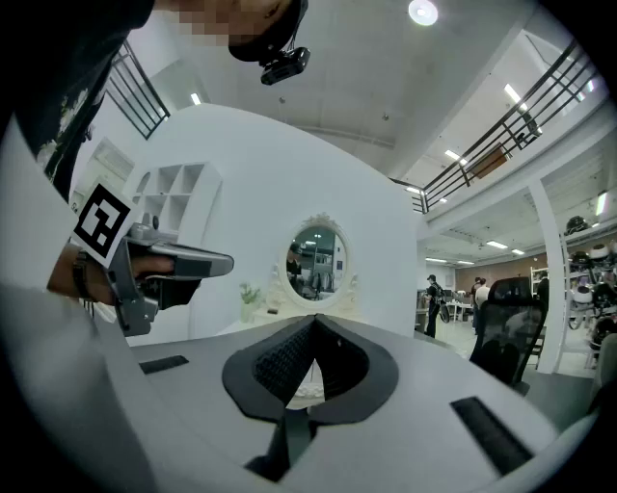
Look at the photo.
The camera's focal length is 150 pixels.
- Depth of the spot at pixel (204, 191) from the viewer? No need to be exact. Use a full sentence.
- From the viewpoint of this photo, the spot at pixel (204, 191) is 1.02 m away.
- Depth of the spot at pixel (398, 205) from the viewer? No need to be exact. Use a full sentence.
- From the viewpoint of this photo, the spot at pixel (398, 205) is 1.23 m away.
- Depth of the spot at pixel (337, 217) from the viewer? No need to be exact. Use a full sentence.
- From the viewpoint of this photo, the spot at pixel (337, 217) is 1.14 m away.
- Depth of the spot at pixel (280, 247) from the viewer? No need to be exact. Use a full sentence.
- From the viewpoint of this photo, the spot at pixel (280, 247) is 1.06 m away.
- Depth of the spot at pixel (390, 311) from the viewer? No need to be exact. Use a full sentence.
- From the viewpoint of this photo, the spot at pixel (390, 311) is 1.00 m away.
